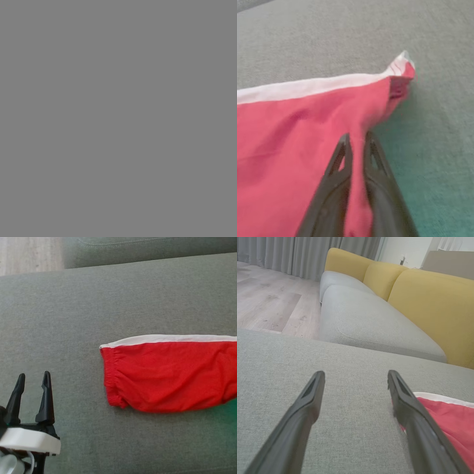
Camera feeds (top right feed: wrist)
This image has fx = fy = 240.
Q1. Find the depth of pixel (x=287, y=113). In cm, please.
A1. 16.7

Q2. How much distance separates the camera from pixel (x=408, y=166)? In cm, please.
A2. 14.8

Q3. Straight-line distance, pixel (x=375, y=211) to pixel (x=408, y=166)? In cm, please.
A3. 8.6

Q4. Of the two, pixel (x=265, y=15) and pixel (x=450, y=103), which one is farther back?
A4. pixel (x=265, y=15)

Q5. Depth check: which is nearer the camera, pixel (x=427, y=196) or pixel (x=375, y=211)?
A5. pixel (x=375, y=211)

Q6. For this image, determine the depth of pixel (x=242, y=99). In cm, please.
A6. 19.6

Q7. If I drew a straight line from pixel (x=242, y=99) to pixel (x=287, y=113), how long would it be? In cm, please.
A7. 5.5

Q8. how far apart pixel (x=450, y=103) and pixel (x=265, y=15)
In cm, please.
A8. 26.3

